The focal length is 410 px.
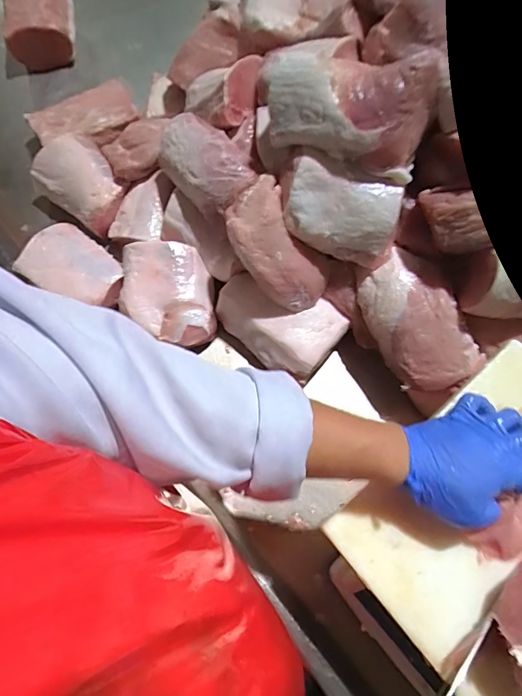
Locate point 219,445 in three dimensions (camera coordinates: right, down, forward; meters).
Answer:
(-0.032, 0.075, 0.319)

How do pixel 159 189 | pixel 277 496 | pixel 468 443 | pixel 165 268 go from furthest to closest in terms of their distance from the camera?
pixel 159 189
pixel 165 268
pixel 468 443
pixel 277 496

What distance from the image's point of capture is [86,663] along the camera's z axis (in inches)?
6.89

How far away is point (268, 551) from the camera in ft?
1.833

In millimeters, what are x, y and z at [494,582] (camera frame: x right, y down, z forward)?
(217, 218, 384)

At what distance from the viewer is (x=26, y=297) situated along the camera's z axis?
0.789 feet

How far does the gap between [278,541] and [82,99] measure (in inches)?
32.49

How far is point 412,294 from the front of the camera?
21.54 inches

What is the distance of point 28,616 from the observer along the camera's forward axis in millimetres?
159

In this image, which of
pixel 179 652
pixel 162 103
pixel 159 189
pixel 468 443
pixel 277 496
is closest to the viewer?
pixel 179 652

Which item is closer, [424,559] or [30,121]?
[424,559]

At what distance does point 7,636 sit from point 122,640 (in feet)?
0.200

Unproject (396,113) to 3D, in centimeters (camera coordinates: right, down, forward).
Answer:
(15.6, -27.0, 47.5)

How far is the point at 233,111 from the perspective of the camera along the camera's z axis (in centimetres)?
64.2

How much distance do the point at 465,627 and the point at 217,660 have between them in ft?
0.786

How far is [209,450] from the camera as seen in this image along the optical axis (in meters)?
0.320

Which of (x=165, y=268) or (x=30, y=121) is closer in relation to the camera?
(x=165, y=268)

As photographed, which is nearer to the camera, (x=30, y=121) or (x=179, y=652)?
(x=179, y=652)

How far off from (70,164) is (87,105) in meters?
0.163

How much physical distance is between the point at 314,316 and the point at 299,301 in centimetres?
3.4

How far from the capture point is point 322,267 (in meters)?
0.596

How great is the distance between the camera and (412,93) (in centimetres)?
47.3

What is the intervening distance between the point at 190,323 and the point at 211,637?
0.421m
